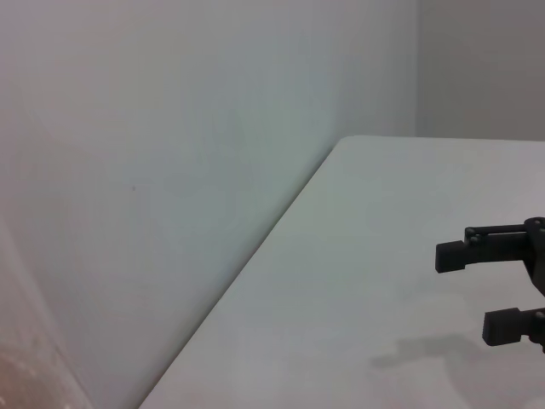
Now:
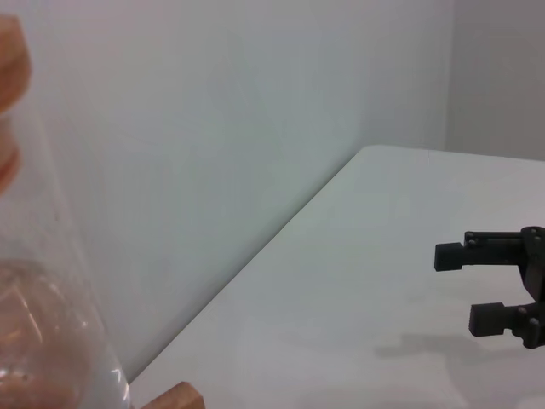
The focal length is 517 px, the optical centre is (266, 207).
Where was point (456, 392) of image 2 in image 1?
[467, 397]
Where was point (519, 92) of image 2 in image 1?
[486, 70]
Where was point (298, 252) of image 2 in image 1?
[285, 258]
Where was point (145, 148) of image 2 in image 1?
[114, 166]
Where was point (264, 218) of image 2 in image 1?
[246, 225]
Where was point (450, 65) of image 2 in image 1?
[415, 47]
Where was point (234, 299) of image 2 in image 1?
[223, 316]
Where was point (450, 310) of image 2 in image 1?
[450, 307]
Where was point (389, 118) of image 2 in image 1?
[362, 107]
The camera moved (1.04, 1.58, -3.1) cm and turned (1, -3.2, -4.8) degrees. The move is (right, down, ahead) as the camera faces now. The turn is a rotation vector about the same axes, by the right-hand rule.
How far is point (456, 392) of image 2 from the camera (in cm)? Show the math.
In image 1: (467, 397)
Lens distortion: small
Without the rotation = (467, 397) rotated by (-1, 3.2, 4.8) degrees = (485, 430)
Disparity in y = 430 − 392 = 38 px
Pixels from centre = 430 − 207 = 223 px
Depth = (focal length × move down − pixels from centre × move ahead) ÷ disparity = (517 × 1.58 − 223 × (-3.1)) ÷ 38 = (816.86 − (-691.3)) ÷ 38 = 1508.16 ÷ 38 = 39.7 cm
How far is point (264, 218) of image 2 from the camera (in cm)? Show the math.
In image 1: (246, 225)
Lens distortion: small
Without the rotation = (246, 225) rotated by (-1, 3.2, 4.8) degrees = (273, 233)
Disparity in y = 233 − 218 = 15 px
Pixels from centre = 233 − 207 = 26 px
Depth = (focal length × move down − pixels from centre × move ahead) ÷ disparity = (517 × 1.58 − 26 × (-3.1)) ÷ 15 = (816.86 − (-80.6)) ÷ 15 = 897.46 ÷ 15 = 59.8 cm
